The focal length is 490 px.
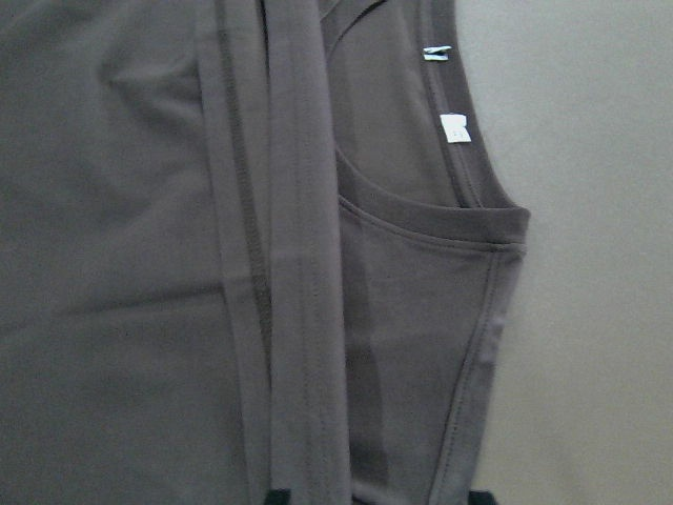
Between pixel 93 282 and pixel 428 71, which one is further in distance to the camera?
pixel 428 71

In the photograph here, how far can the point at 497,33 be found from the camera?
0.949ft

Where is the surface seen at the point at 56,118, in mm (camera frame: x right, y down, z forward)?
(-160, -75, 275)

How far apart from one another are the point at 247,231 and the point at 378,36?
147 mm

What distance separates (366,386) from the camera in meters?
0.211

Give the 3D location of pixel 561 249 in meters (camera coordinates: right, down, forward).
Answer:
(0.107, -0.001, 0.232)

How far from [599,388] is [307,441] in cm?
12.6

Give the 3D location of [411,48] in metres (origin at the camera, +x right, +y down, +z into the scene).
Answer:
(0.044, -0.119, 0.287)

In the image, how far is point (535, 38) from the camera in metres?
0.287

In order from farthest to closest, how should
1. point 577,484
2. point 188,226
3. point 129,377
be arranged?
point 188,226
point 129,377
point 577,484

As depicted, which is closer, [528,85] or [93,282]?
[93,282]

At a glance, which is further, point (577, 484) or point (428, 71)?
point (428, 71)

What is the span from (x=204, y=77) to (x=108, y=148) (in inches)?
2.68

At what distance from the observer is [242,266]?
0.768 ft

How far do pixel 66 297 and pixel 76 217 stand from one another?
0.141ft

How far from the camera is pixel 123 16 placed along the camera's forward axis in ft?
1.006

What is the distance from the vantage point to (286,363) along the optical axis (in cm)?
21.4

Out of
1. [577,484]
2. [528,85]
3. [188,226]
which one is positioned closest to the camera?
[577,484]

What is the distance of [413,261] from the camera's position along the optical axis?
232 millimetres

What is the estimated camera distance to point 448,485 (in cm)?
19.4

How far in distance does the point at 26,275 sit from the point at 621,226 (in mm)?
291

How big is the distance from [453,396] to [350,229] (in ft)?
0.296

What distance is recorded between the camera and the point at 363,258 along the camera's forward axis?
0.234m
